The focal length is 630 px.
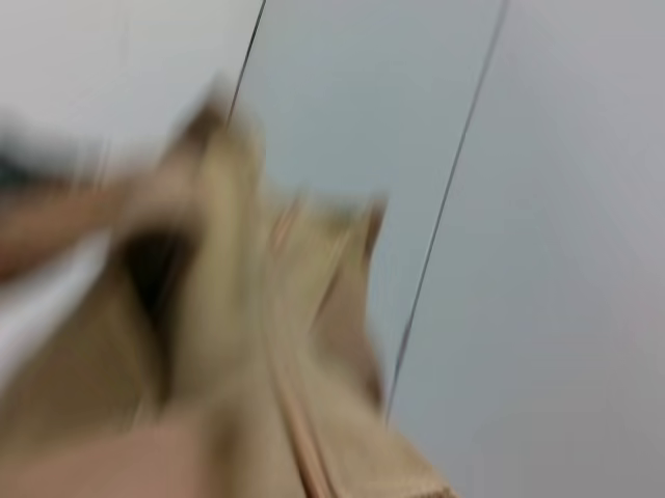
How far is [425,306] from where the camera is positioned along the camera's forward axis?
0.643m

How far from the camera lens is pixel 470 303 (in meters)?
0.614

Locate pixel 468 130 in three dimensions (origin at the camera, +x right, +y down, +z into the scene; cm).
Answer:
(13.5, -12.6, 66.0)

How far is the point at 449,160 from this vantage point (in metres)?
0.665

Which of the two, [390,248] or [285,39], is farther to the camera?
[285,39]

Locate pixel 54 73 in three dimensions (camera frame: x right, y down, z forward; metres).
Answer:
(-0.343, -0.214, 0.765)

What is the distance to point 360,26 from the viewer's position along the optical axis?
2.612ft

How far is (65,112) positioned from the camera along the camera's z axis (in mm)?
782

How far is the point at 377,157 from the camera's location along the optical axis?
2.386 feet

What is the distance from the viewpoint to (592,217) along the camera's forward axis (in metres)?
0.561

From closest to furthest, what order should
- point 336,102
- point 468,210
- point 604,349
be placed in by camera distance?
1. point 604,349
2. point 468,210
3. point 336,102

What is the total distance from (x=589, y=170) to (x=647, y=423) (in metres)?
0.222

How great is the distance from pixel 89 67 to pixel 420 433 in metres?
0.589

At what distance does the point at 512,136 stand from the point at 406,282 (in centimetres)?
18.2

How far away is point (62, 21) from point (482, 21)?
49.2cm

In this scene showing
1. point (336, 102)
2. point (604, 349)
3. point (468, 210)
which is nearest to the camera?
point (604, 349)

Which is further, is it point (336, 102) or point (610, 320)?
point (336, 102)

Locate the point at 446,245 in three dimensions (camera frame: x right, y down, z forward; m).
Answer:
(0.109, -0.005, 0.645)

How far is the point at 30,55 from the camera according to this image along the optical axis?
29.29 inches

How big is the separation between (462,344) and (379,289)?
0.115 m

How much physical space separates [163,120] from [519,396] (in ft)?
1.927

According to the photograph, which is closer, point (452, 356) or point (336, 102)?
point (452, 356)

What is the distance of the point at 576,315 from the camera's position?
550 mm
